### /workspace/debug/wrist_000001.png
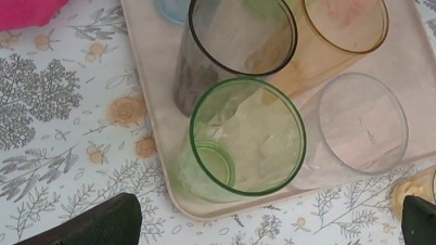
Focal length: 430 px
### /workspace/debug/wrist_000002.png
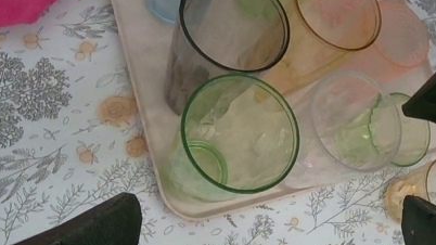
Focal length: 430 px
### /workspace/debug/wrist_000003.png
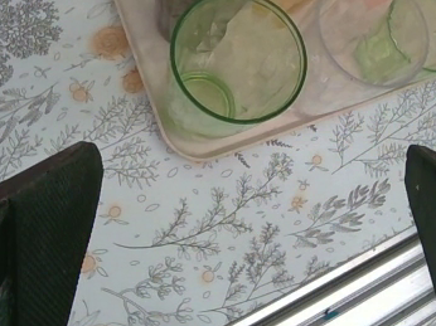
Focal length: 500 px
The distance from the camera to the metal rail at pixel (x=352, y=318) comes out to sixteen inches.
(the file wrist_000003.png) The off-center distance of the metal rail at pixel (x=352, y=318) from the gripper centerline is three inches to the right.
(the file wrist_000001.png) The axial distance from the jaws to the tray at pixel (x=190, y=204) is five inches.
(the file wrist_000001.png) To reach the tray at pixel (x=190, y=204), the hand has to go left.
